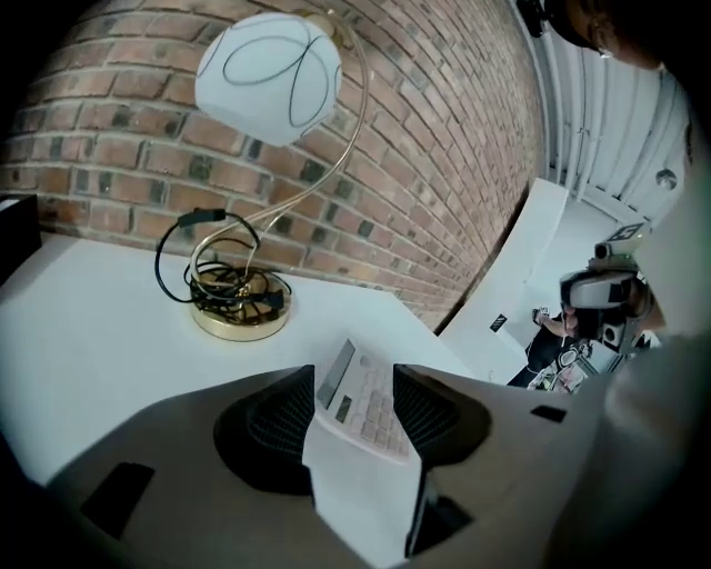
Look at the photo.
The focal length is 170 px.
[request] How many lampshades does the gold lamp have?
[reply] The gold lamp has one lampshade.
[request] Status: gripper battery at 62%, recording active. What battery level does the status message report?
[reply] The status message reports a gripper battery level of 62%.
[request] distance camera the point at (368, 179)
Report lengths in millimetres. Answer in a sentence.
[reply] It's 347 mm away.
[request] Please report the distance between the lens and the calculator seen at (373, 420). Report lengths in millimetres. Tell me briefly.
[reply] 154 mm, roughly.
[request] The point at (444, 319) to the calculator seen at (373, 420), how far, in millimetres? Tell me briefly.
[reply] About 1309 mm apart.
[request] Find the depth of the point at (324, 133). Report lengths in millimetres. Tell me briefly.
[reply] 251 mm from the camera.
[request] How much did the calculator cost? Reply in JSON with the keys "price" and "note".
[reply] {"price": null, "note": "The photo can't show what the calculator cost."}
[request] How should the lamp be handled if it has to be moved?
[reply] Hold it by its base or stem and keep the cord gathered, taking care not to knock the shade.
